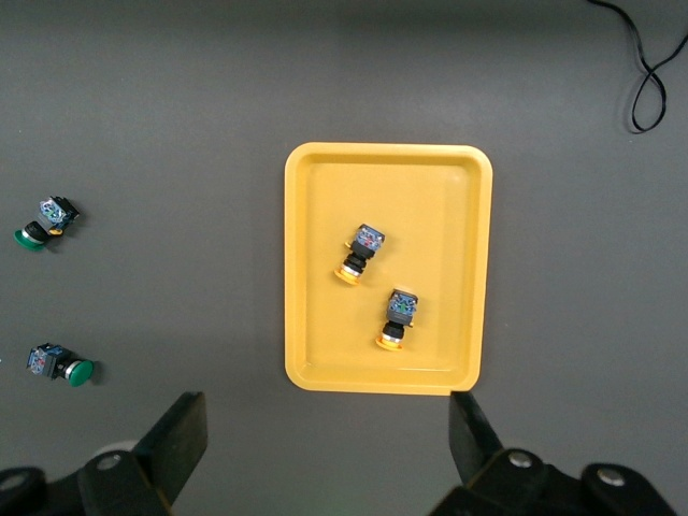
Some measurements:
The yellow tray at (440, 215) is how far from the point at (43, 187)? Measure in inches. The vector from the point at (43, 187) to the yellow tray at (440, 215) has a length of 22.0 in.
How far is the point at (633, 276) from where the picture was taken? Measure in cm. The point at (633, 276) is at a depth of 55.9 cm.
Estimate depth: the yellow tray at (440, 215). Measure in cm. The yellow tray at (440, 215) has a depth from the camera of 56.1 cm.
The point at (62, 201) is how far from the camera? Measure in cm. In this image, the depth of the point at (62, 201) is roughly 57.5 cm.
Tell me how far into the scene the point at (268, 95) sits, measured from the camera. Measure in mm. The distance from the camera to the point at (268, 95) is 553 mm.
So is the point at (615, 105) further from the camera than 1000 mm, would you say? No
